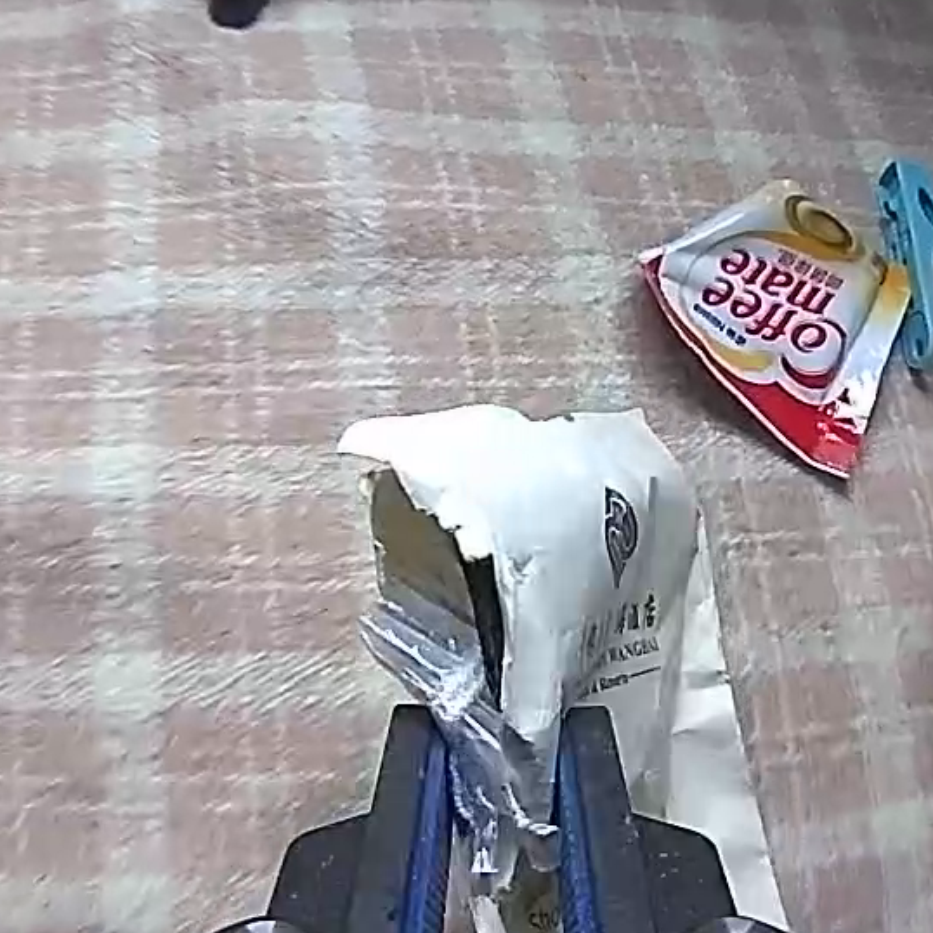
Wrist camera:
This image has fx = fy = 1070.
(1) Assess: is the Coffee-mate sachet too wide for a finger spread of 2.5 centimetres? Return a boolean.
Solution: True
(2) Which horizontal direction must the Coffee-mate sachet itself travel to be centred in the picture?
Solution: Left
